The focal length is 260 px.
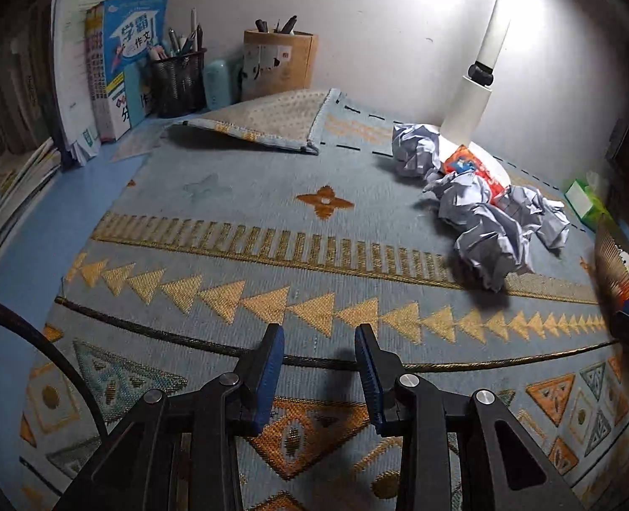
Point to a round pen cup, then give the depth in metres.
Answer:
(280,64), 0.234 metres

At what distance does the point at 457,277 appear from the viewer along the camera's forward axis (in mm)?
168

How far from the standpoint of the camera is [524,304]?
0.159 meters

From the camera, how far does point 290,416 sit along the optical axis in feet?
0.336

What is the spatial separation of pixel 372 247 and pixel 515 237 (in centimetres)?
10.2

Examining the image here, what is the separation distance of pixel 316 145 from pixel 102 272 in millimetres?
218

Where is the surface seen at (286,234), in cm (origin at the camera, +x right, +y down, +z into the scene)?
(-1.8, -1.4, 17.2)

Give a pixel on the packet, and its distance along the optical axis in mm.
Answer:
(465,163), 222 mm

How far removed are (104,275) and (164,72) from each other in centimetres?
29.7

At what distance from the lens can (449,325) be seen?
14.2 cm

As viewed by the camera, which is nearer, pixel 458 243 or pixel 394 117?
pixel 458 243

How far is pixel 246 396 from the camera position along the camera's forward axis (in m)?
0.071

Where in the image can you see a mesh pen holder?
[177,83]

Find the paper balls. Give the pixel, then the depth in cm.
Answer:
[488, 241], 14.5 cm

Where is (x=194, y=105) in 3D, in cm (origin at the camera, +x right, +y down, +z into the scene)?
(-17.3, -21.7, 29.8)

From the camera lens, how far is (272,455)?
0.089 m

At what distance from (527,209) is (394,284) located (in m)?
0.159

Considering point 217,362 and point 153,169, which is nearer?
point 217,362

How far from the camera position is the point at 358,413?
0.106 meters

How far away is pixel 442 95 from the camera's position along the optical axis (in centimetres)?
30.8
